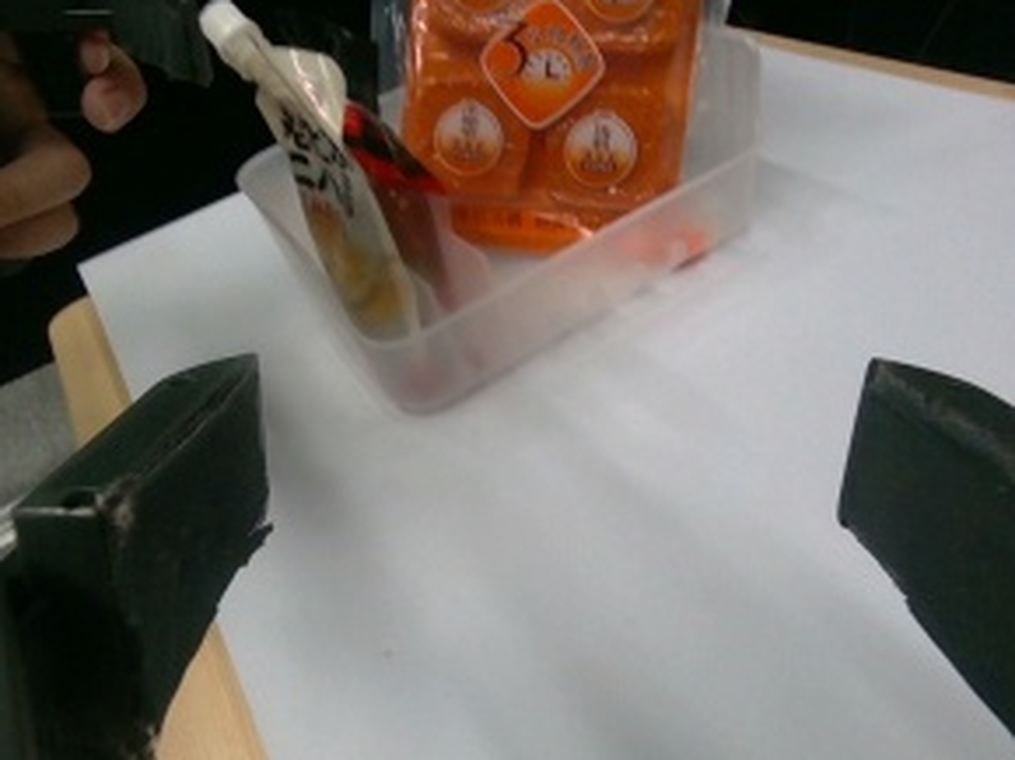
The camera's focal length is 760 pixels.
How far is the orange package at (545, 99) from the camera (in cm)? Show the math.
Real size: about 14.6 cm
Edge pixels: (407, 99), (691, 99)
Apparent size = 691 - 407 = 284 px
Distance from the camera = focal length * real size / apparent size = 760 * 14.6 / 284 = 39.1 cm
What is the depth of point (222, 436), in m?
0.07
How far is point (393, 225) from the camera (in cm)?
31.6
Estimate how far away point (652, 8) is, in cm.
36.7
